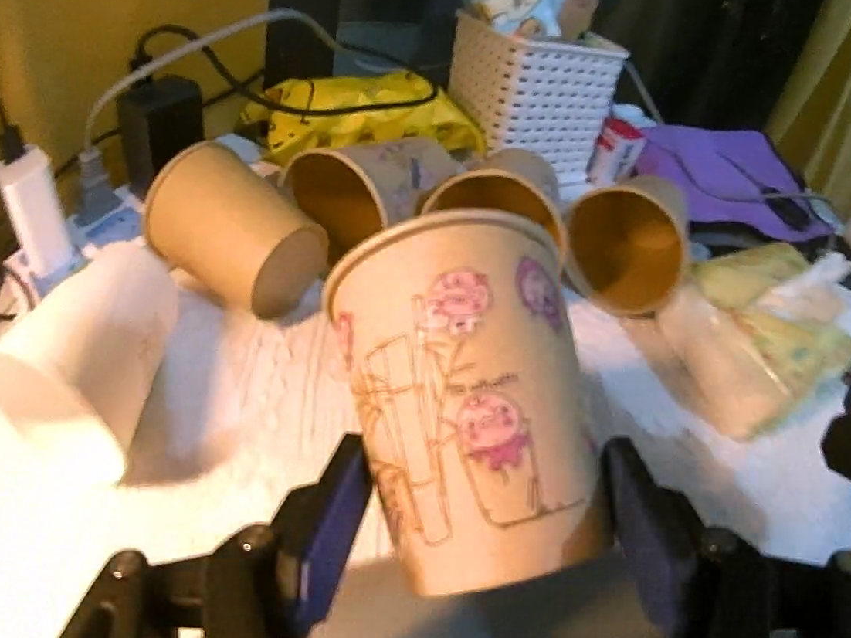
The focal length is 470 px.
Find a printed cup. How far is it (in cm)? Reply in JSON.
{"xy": [445, 311], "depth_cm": 10.7}
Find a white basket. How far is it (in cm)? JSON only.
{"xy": [531, 95], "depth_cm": 28.2}
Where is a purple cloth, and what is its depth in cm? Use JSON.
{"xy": [707, 154], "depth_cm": 38.2}
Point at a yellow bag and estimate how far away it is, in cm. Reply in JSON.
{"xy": [437, 119], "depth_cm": 28.2}
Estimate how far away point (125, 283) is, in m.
0.14
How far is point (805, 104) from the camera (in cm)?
68.9
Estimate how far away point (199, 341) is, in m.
0.20
